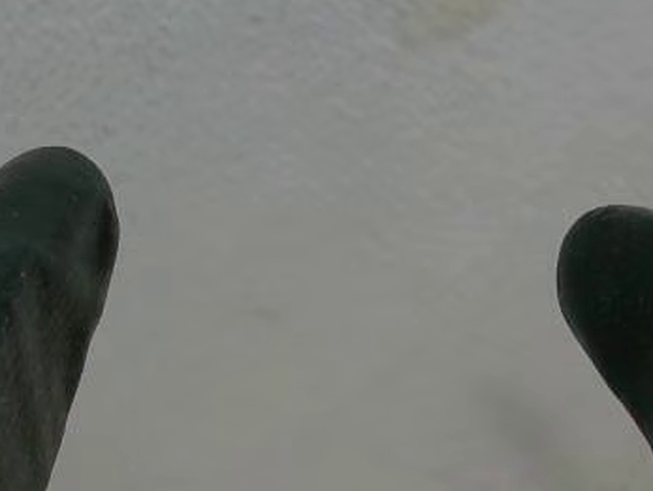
**Question:** I'd like the distance from the camera to point (70,382). (Unit: centimeters) Tell me briefly.
**Answer:** 9 cm or so.

**Question:** Point (358,448) is how far from the camera? (Unit: centimeters) Tell me briefly.
**Answer:** About 34 cm from the camera.

**Question:** For point (12,217) and point (247,234), which is farther from the camera? Answer in a sentence.
**Answer:** The more distant is point (247,234).

**Question:** What's the camera's distance to point (452,38)? (Unit: centimeters) Tell me briefly.
**Answer:** Roughly 23 cm from the viewpoint.

**Question:** If you measured straight from point (70,382) to point (12,217) with a ruler, what would you get? (Unit: centimeters) Answer in a sentence.
**Answer:** They're about 2 cm apart.

**Question:** what is distance between point (358,448) and point (232,426)
(Unit: centimeters) Tell me briefly.
**Answer:** About 7 cm, straight-line.

**Question:** Guess how far point (232,426) is from the lens. (Unit: centimeters) Tell me briefly.
**Answer:** Close to 29 cm.

**Question:** Looking at this photo, what's the depth of point (211,426)? (Unit: centimeters) Tell me briefly.
**Answer:** Somewhere near 29 cm.

